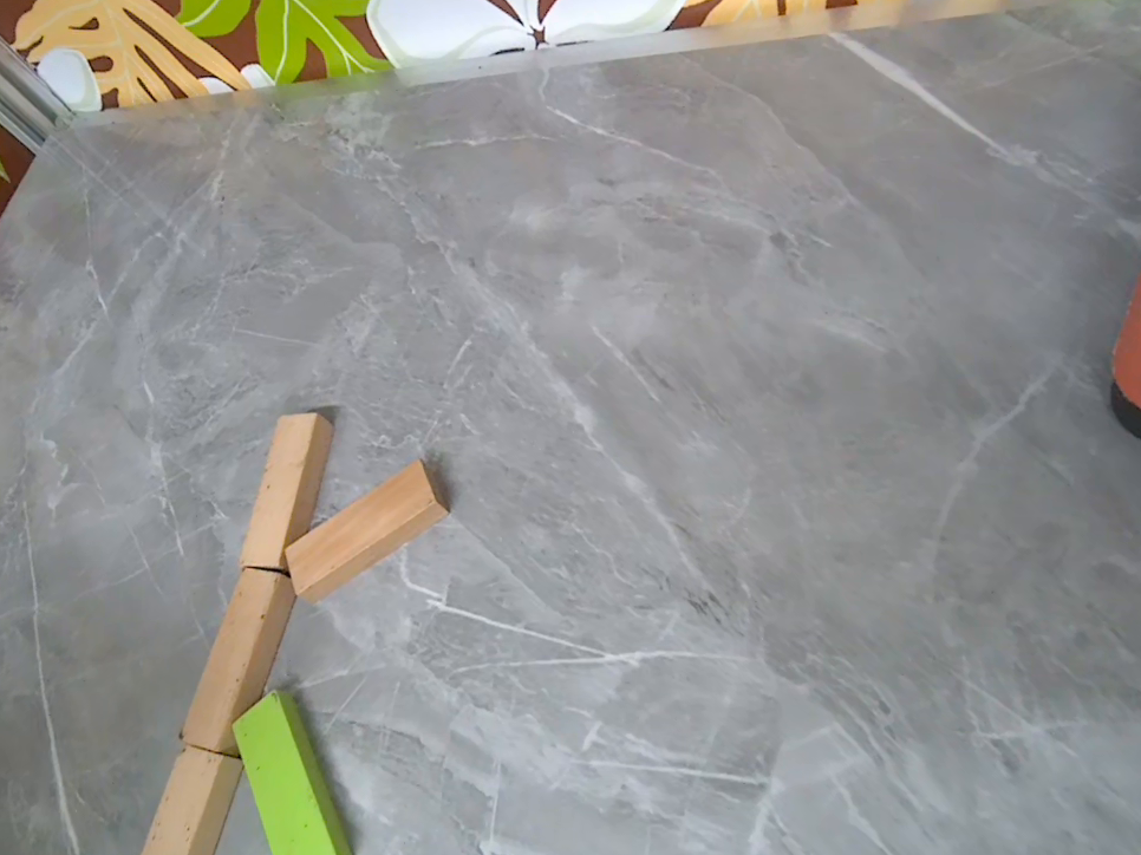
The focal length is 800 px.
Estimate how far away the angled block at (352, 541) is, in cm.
36.1
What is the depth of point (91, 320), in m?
0.525
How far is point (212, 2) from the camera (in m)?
0.548
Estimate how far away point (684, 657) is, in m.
0.294
